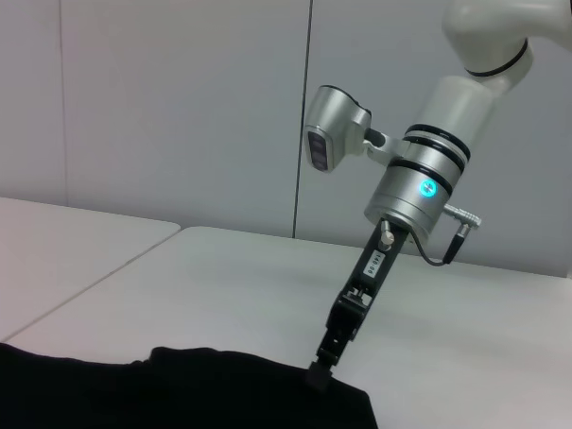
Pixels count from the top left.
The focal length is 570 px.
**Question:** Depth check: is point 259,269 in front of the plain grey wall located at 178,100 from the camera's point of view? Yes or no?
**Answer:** yes

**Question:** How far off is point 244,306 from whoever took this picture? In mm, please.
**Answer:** Estimated at 605 millimeters.

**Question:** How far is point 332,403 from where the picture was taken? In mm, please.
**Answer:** I'd say 440 millimeters.

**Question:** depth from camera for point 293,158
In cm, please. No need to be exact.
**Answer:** The camera is 82 centimeters from point 293,158.

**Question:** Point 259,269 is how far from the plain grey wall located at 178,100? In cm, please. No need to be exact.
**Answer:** About 29 centimeters, straight-line.

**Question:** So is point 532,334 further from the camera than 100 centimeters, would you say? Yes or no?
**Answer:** no

